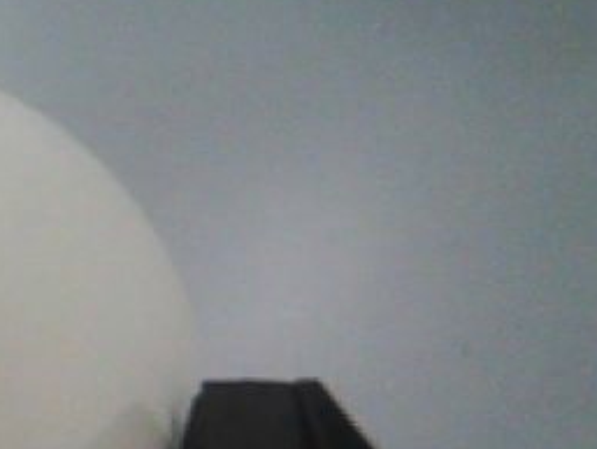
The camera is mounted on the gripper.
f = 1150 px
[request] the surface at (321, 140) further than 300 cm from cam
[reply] Nope
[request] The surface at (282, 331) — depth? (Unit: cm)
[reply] 125.6
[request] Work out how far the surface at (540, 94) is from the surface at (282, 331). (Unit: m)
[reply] 0.477
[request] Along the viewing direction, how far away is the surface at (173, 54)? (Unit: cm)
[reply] 154.4
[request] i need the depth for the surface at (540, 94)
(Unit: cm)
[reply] 148.1
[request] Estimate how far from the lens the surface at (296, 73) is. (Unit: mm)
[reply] 1516
